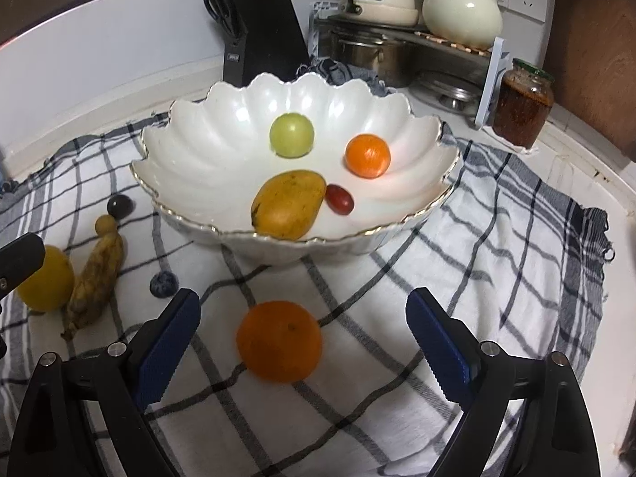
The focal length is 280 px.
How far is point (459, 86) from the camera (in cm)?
45.7
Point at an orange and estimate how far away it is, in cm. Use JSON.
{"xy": [280, 341], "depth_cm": 13.1}
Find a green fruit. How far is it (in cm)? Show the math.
Pixel: (292, 135)
Edge pixels: (292, 112), (292, 158)
Apparent size = 158 - 112 = 46 px
True size ≈ 4.9 cm
Distance = focal length · true size / apparent size = 280 · 4.9 / 46 = 29.8 cm
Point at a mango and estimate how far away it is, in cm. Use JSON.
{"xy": [290, 204], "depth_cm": 19.2}
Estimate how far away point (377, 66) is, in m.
0.480
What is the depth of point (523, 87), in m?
0.304
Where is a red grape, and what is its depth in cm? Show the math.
Pixel: (340, 198)
Edge pixels: (326, 189), (352, 211)
Apparent size = √((352 - 326)² + (211 - 189)²) = 34 px
True size ≈ 2.8 cm
Distance = focal length · true size / apparent size = 280 · 2.8 / 34 = 23.1 cm
